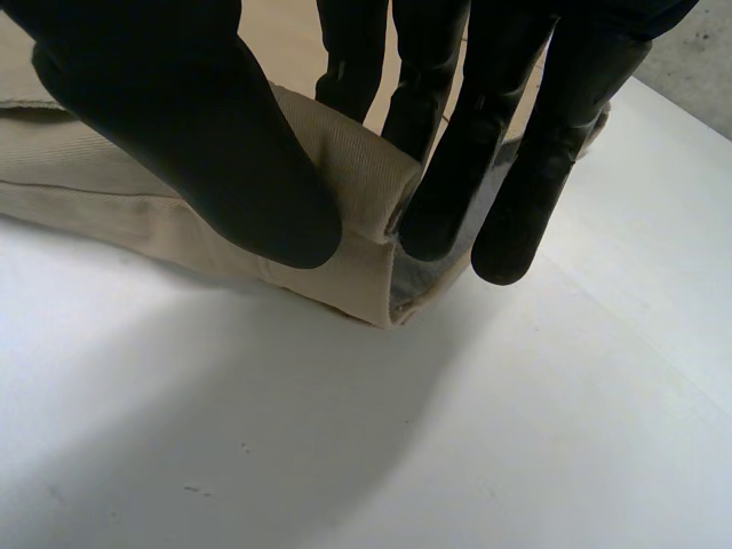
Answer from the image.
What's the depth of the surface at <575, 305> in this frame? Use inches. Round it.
9 in
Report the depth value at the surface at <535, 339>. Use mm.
199 mm
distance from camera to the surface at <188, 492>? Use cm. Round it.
12 cm
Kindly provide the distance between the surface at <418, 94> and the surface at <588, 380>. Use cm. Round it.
14 cm
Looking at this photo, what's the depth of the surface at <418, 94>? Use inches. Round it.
6 in
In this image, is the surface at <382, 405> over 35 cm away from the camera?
no
